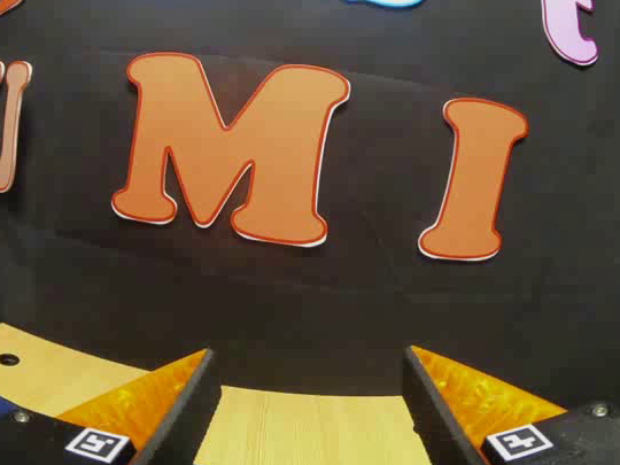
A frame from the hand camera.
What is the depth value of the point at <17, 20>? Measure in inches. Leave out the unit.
17.9
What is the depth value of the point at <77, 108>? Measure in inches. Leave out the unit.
20.9
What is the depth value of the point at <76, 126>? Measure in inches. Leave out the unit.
21.2
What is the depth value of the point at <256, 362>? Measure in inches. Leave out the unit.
27.2
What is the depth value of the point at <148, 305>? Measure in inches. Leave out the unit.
25.2
